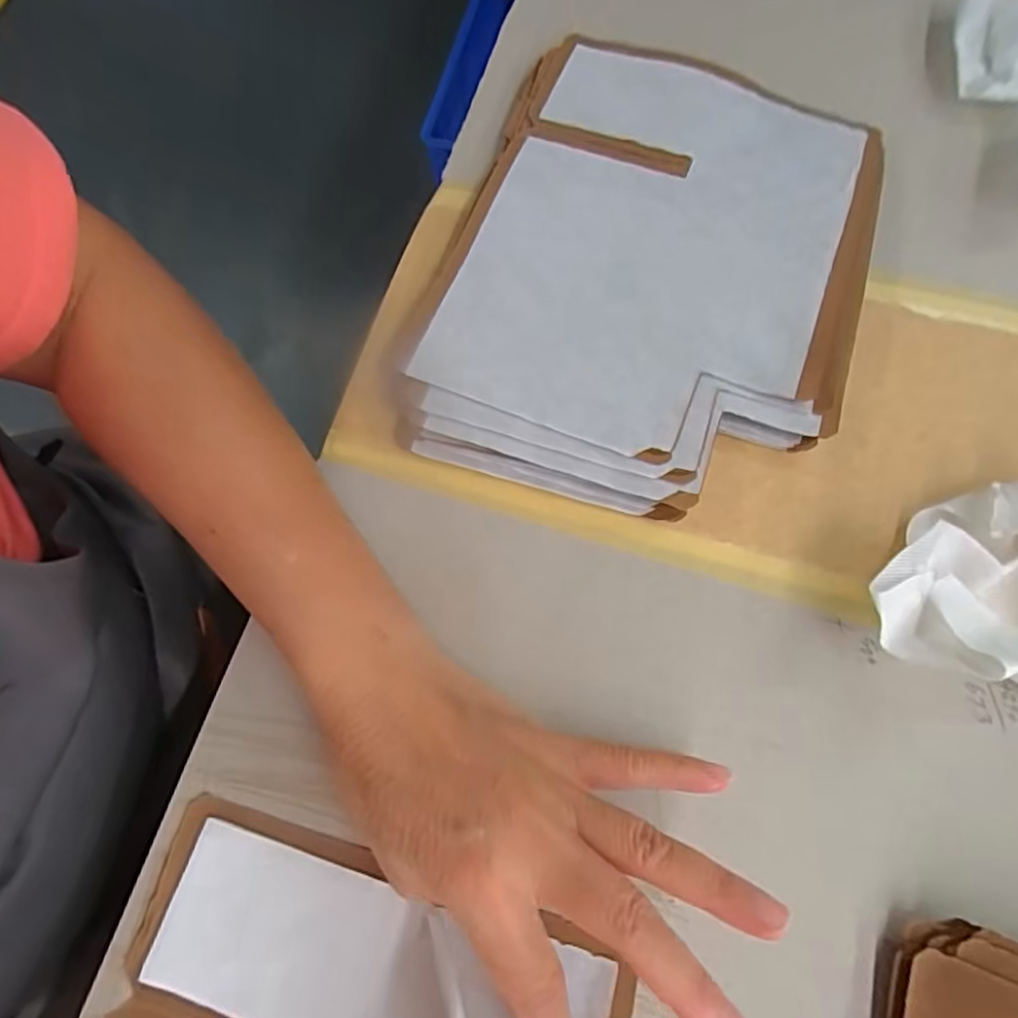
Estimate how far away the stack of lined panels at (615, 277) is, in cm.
33.7
